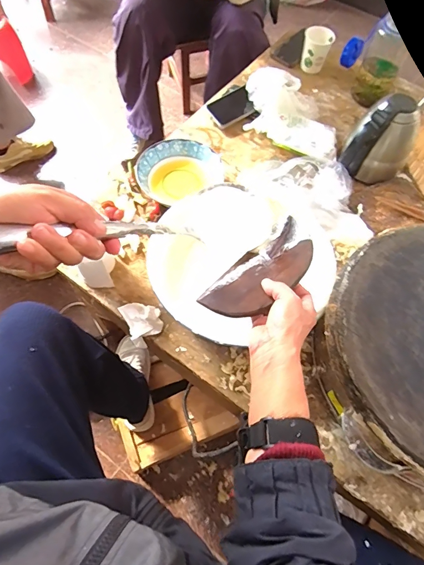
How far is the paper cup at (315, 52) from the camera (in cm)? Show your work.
Opposite edges: (320, 25), (313, 74)
Real size ~ 12.5 cm
Size in the image = sqrt((320 - 313)**2 + (74 - 25)**2) = 49 px
Focal length ~ 370 px
Depth = focal length * real size / size in the image = 370 * 12.5 / 49 = 94.4 cm
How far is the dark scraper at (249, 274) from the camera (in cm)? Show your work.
Opposite edges: (220, 314), (308, 237)
Real size ~ 14.6 cm
Size in the image = sqrt((308 - 220)**2 + (314 - 237)**2) = 117 px
Depth = focal length * real size / size in the image = 370 * 14.6 / 117 = 46.2 cm
